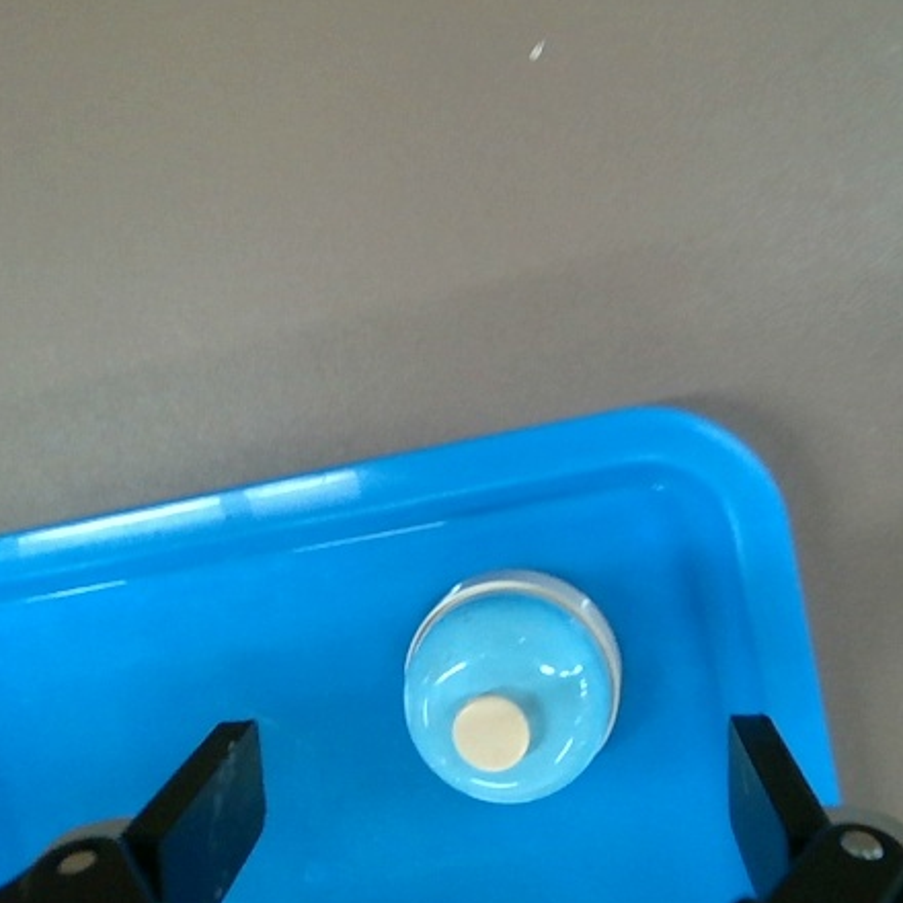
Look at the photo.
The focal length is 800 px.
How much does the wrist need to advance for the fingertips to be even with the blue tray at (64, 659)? 99 mm more.
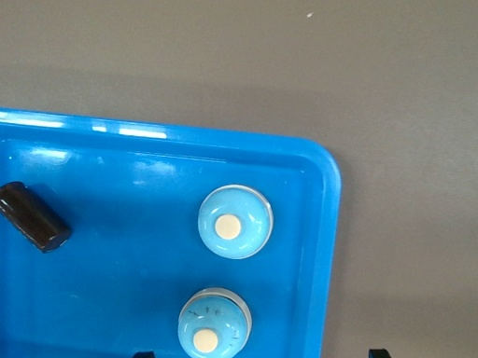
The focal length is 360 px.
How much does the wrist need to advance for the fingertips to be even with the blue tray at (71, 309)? 174 mm more.
